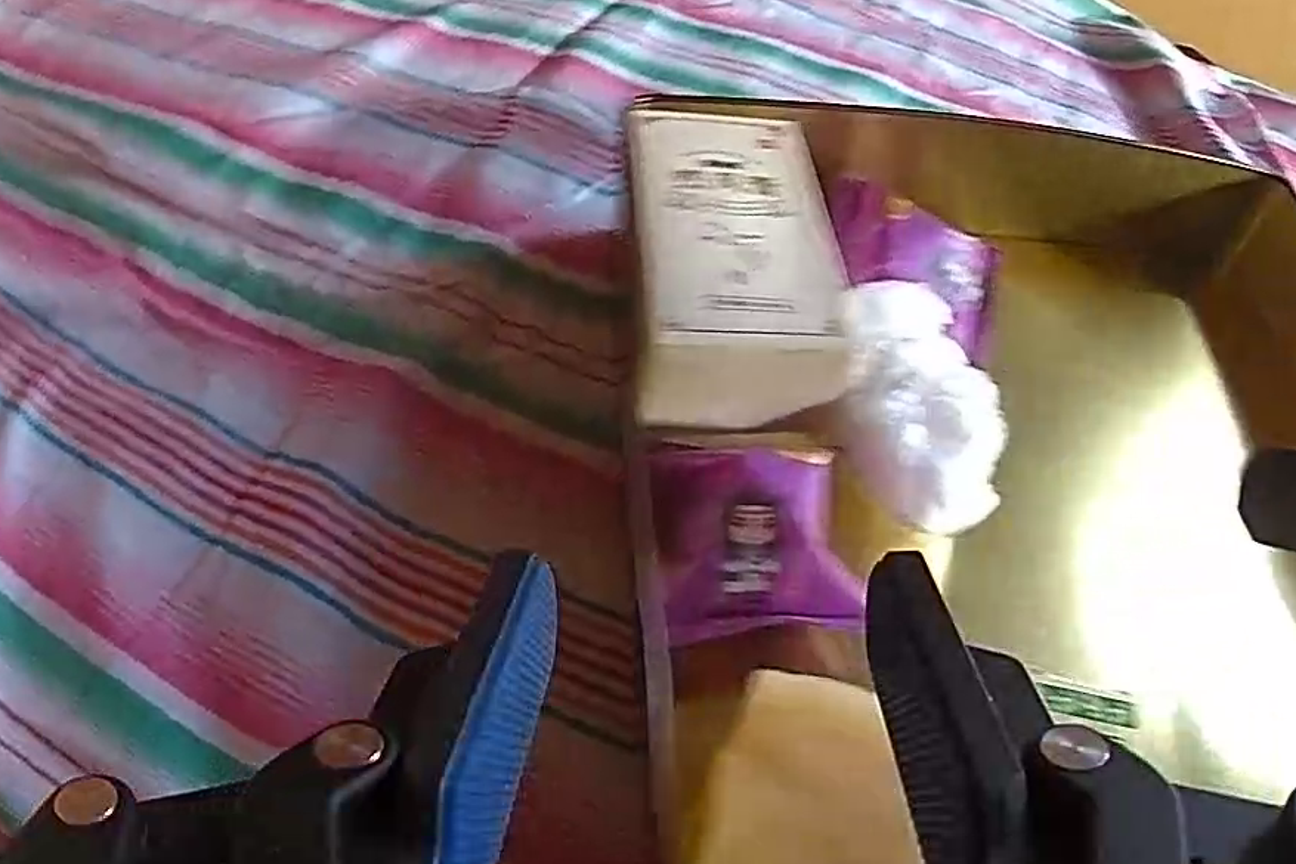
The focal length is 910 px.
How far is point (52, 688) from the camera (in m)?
0.165
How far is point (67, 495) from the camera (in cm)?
20.1
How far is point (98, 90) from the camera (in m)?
0.318
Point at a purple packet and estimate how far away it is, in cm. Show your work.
Position in the image: (741, 516)
Endpoints: (746, 446), (763, 626)
Apparent size = sqrt((763 - 746)^2 + (626 - 446)^2) = 181 px
Real size ≈ 4.2 cm
Depth = focal length * real size / apparent size = 910 * 4.2 / 181 = 21.1 cm
